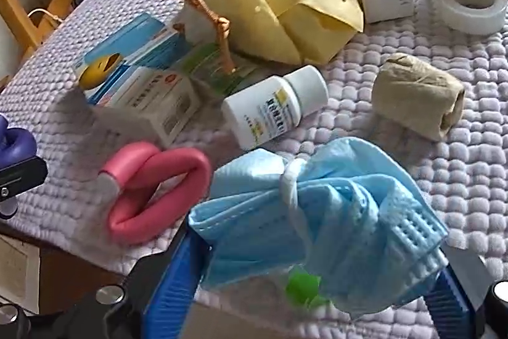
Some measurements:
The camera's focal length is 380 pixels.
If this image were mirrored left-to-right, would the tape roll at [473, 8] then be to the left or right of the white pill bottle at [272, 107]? left
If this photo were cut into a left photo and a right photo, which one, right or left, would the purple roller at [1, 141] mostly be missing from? right
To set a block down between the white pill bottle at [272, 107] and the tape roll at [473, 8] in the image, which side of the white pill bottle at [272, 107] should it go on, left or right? right
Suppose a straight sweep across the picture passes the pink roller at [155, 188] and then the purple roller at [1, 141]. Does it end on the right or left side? left
